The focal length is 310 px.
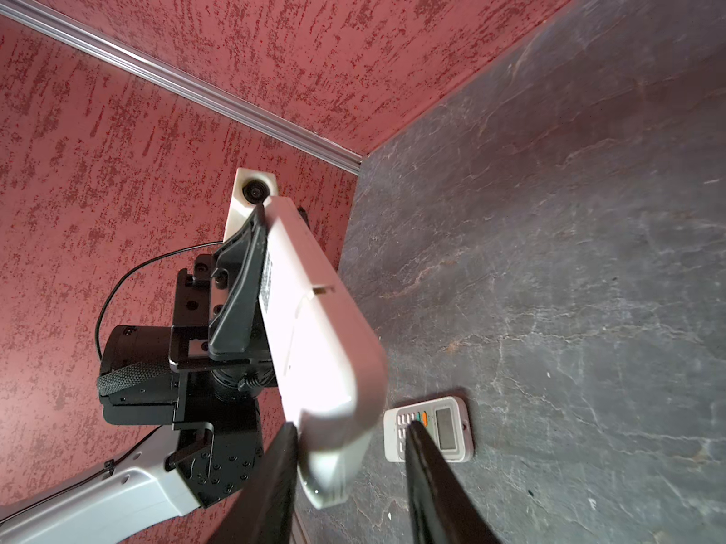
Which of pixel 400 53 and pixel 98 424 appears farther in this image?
pixel 98 424

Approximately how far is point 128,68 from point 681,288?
85.9 centimetres

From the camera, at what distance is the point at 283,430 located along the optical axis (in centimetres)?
8.8

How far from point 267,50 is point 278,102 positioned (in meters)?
0.140

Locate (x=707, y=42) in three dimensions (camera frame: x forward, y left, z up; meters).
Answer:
(0.223, -0.240, 0.151)

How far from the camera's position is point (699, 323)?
0.646 feet

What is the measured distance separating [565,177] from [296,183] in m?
0.583

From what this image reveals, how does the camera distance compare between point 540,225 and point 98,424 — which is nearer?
point 540,225

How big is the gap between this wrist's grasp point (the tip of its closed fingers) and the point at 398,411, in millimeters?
324

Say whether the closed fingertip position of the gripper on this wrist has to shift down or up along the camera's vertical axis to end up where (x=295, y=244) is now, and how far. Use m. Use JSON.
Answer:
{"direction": "up", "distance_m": 0.059}

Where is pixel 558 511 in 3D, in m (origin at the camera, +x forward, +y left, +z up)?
(0.236, -0.142, -0.165)

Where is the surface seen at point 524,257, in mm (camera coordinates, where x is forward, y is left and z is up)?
(308, -157, 13)

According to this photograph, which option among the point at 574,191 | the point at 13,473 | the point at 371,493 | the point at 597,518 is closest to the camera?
the point at 597,518

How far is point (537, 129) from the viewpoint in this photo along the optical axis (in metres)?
0.329

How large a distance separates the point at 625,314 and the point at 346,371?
0.243m

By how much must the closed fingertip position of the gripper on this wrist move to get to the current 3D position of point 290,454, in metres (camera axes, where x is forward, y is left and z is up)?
(-0.011, 0.014, 0.001)

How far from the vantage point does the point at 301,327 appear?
0.100 m

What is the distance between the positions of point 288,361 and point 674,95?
1.050 ft

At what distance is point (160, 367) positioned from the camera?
8.92 inches

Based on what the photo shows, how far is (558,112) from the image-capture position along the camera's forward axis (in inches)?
12.26

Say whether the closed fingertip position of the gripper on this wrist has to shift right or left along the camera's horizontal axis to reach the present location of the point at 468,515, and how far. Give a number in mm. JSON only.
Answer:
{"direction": "right", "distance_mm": 27}

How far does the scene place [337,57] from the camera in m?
0.492

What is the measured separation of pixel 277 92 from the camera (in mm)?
609

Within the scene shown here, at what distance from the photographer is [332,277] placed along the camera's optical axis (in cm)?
10.8

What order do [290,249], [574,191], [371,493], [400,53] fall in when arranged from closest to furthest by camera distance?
[290,249], [574,191], [371,493], [400,53]

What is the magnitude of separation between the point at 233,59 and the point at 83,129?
316 mm

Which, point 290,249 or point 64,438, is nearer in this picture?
point 290,249
